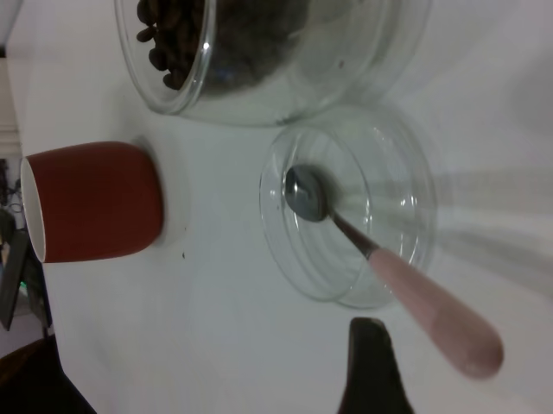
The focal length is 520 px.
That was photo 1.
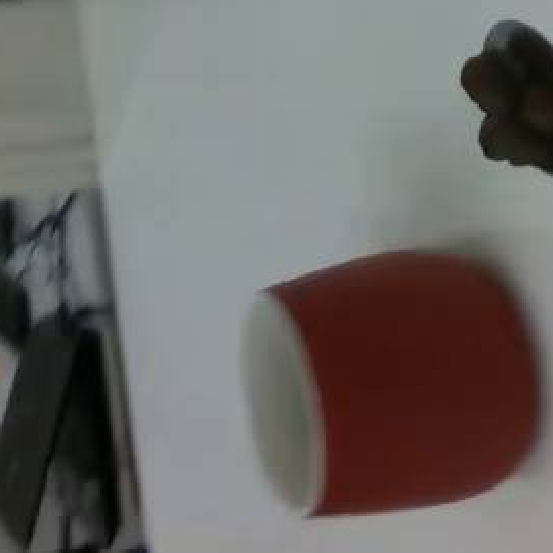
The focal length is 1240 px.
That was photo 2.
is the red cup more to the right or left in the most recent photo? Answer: right
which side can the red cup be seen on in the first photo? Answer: left
